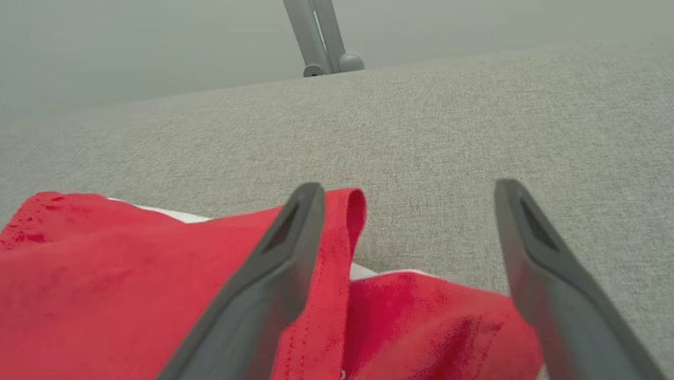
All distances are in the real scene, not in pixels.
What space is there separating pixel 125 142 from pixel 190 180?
0.107m

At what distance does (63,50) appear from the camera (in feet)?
2.573

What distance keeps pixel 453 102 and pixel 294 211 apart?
0.761ft

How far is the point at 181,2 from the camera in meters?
0.690

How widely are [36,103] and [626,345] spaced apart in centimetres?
102.3

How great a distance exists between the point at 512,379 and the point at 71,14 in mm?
850

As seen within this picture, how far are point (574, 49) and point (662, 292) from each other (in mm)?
245

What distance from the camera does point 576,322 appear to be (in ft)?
0.222

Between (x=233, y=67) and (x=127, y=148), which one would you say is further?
(x=233, y=67)

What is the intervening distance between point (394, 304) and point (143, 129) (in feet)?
1.001

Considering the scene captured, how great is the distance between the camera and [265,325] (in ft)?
0.251

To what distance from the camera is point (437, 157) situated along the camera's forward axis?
25.4cm

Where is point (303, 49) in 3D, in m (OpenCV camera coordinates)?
(-0.053, -0.230, 0.714)

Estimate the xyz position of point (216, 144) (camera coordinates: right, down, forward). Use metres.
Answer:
(-0.085, -0.033, 0.330)

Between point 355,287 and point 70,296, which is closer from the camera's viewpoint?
point 355,287

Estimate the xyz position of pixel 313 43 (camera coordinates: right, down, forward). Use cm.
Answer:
(-3.6, -23.7, 70.6)

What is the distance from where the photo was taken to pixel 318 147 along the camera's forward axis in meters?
0.294

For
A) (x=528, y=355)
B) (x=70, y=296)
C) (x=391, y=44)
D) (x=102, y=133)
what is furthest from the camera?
(x=391, y=44)

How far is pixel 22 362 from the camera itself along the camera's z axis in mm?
183

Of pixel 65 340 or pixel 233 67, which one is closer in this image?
pixel 65 340

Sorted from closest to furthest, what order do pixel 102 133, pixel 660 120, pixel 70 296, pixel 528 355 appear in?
pixel 528 355 < pixel 70 296 < pixel 660 120 < pixel 102 133

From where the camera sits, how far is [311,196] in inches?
4.02

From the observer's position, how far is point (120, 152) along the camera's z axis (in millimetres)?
360
